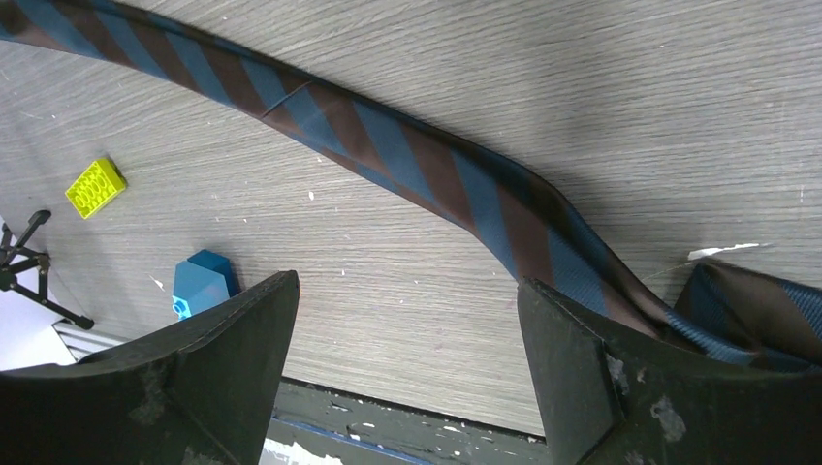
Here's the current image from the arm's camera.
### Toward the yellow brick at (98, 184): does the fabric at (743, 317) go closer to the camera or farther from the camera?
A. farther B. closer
A.

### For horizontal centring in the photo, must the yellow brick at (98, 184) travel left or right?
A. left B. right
B.

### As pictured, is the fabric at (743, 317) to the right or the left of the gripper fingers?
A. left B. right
B.

